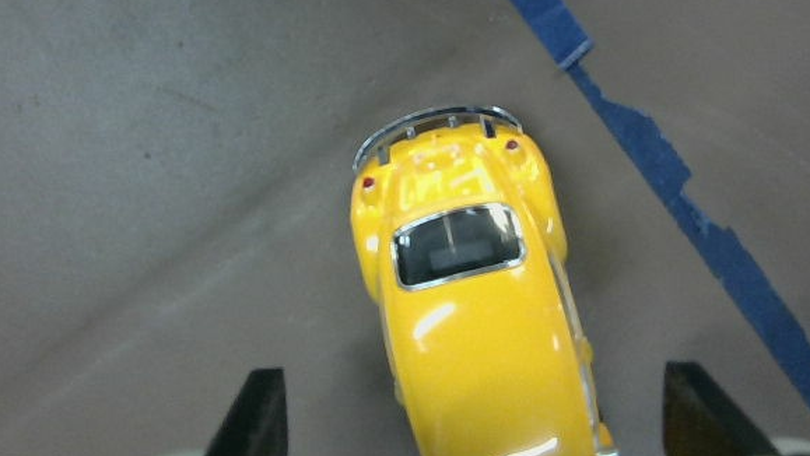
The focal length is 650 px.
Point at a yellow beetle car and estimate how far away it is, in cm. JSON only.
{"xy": [458, 232], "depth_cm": 13.7}
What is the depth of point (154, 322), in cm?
17.7
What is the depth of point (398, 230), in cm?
14.0
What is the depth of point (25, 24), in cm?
16.9
